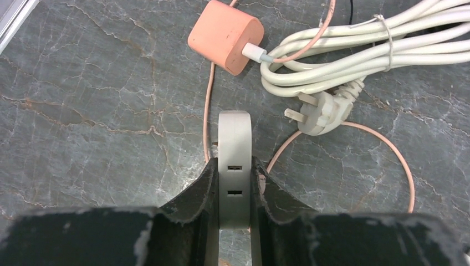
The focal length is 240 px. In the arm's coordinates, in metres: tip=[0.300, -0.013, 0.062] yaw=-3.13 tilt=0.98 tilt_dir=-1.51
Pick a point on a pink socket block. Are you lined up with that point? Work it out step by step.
Pink socket block: pixel (225, 29)
Going straight down, the gripper lands at: (240, 162)
Gap right in the picture: about -0.007 m
Gap up in the picture: about 0.095 m
Picture right, in the arm's axes = (cos(yaw), sin(yaw)) = (cos(-3.13), sin(-3.13)) = (-1.000, -0.012)
Picture up, in the arm's axes = (-sin(yaw), cos(yaw)) = (0.012, -1.000)
Move = gap right * picture right + gap up * picture up = -0.007 * (-1.000, -0.012) + 0.095 * (0.012, -1.000) = (0.008, -0.095) m
New position = tip + move = (0.300, -0.013) + (0.008, -0.095) = (0.308, -0.108) m
Distance to move = sqrt(0.008^2 + (-0.095)^2) = 0.095 m
Lined up (within 0.02 m)? 0.095 >= 0.02, so no
